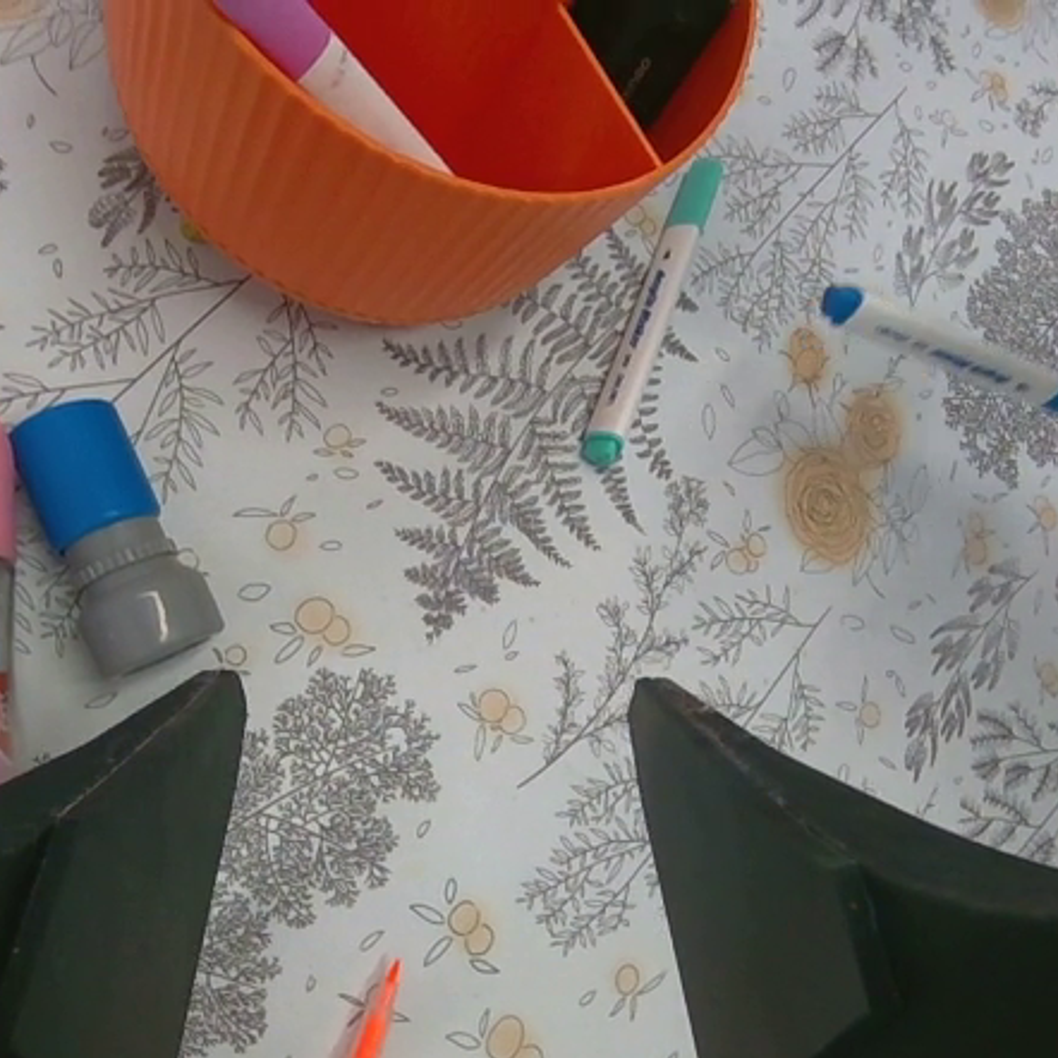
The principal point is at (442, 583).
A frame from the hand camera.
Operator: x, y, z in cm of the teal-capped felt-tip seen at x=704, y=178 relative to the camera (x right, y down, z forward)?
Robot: (9.2, -14.2, 32.7)
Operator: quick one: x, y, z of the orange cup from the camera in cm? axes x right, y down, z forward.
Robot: (-1.5, -7.7, 20.9)
